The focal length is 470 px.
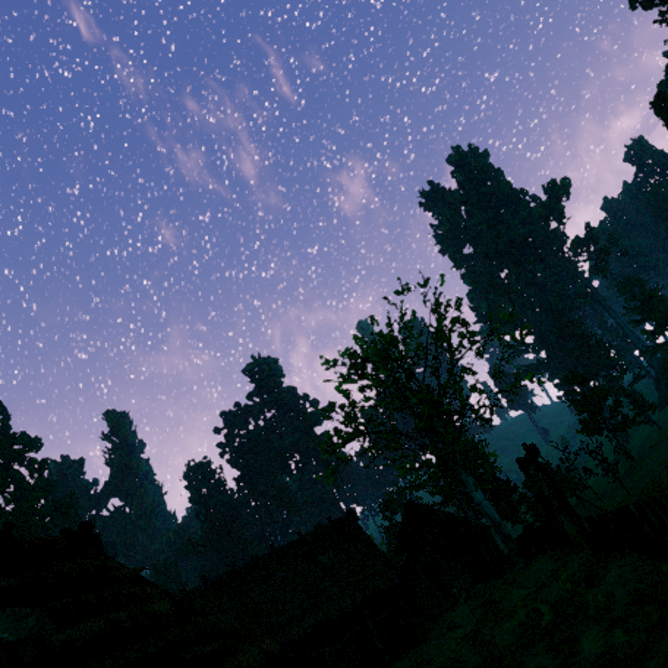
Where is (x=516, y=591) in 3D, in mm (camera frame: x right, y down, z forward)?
(6516, 9169, 15421)

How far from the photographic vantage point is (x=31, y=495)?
2623 inches

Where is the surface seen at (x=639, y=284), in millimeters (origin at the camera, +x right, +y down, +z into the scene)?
(42861, -6715, 62341)

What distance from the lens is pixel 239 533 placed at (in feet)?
256

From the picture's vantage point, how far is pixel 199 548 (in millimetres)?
77661

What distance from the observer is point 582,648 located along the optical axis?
9.17 metres

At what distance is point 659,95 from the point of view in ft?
151

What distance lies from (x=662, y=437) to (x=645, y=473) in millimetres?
11911

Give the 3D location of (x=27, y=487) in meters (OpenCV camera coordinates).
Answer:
(-42.11, 21.64, 68.00)

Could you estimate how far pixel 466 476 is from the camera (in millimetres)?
24237

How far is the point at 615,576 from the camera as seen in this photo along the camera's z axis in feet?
34.6

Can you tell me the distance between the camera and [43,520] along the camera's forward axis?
7277 cm

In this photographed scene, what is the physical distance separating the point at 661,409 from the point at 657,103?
1792 inches

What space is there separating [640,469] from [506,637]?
122 ft

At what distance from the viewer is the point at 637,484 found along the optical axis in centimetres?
3480
